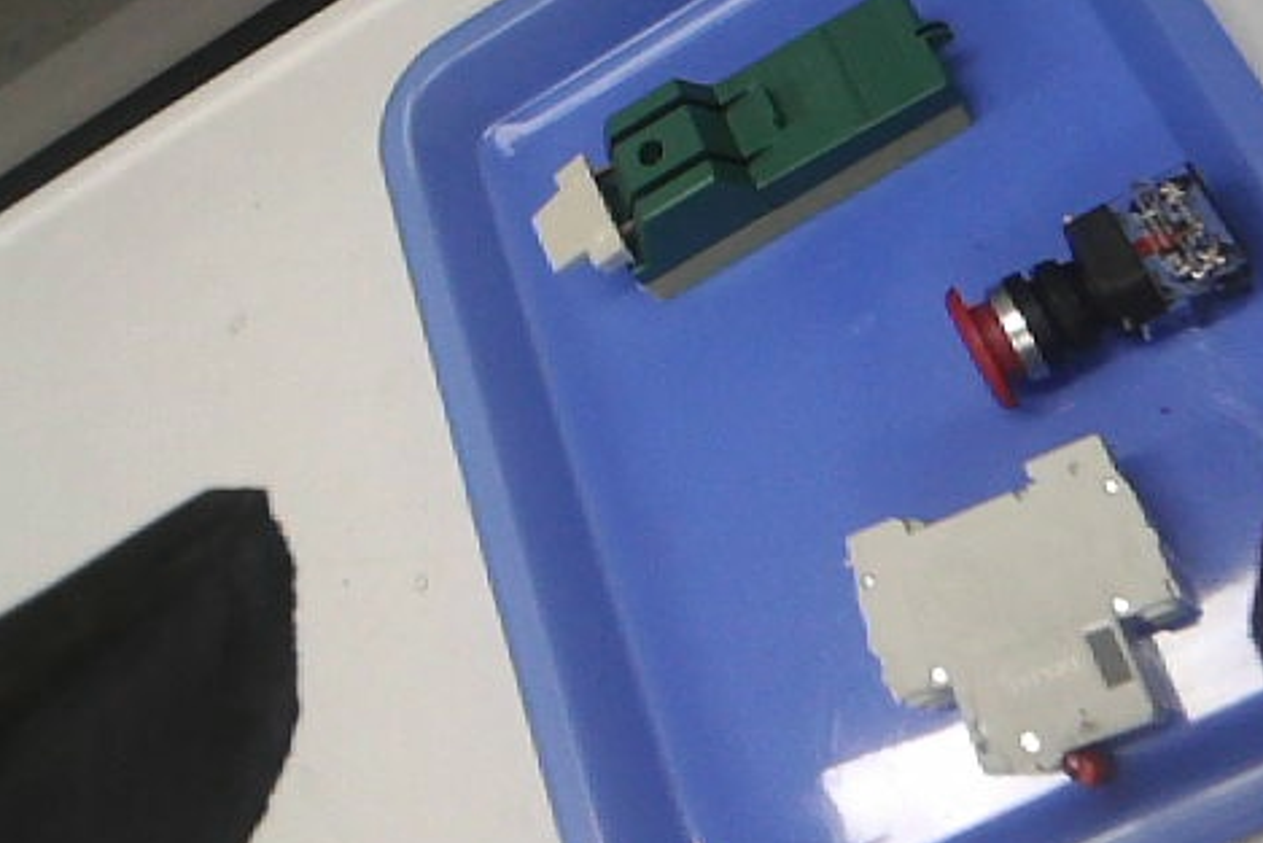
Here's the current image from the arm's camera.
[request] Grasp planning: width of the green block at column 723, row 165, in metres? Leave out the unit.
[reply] 0.049
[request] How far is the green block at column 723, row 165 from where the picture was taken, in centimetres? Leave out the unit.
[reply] 39.9
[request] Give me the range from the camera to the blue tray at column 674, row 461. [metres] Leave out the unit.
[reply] 0.418
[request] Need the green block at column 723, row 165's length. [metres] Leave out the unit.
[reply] 0.117
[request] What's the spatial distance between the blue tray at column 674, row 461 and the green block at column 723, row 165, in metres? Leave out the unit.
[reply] 0.096
